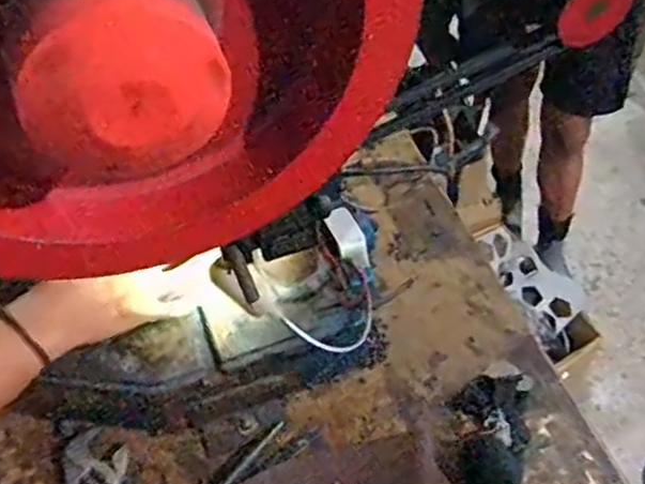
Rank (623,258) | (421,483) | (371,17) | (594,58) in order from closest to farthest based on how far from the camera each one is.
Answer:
(371,17)
(421,483)
(594,58)
(623,258)

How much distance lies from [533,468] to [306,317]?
0.263m

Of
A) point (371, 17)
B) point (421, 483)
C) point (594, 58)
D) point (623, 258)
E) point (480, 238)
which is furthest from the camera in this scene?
point (623, 258)

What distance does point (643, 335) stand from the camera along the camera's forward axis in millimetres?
1582

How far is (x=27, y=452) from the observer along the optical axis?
70.1 cm

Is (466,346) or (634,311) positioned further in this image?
(634,311)

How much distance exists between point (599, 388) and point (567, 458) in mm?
952

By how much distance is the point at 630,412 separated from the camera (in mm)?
1422

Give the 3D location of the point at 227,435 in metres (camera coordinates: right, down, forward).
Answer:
(-0.094, 0.191, 0.694)

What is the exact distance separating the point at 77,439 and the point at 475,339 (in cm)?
41.4

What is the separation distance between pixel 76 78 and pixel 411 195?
61.3 centimetres

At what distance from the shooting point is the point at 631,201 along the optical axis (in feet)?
5.804

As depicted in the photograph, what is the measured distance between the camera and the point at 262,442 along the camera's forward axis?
2.264ft

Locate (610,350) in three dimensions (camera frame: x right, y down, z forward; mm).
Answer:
(656, 247, 1559)

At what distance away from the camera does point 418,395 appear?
0.708 meters

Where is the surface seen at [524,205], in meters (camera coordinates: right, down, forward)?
(0.472, -0.086, 1.627)

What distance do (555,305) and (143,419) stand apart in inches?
38.89

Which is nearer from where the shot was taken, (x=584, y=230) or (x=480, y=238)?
(x=480, y=238)

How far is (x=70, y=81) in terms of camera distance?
291 mm

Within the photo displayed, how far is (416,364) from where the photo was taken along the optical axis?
727 mm

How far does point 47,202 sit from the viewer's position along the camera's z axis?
1.323ft

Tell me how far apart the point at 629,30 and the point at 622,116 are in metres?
0.767

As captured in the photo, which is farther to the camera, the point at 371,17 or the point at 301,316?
the point at 301,316
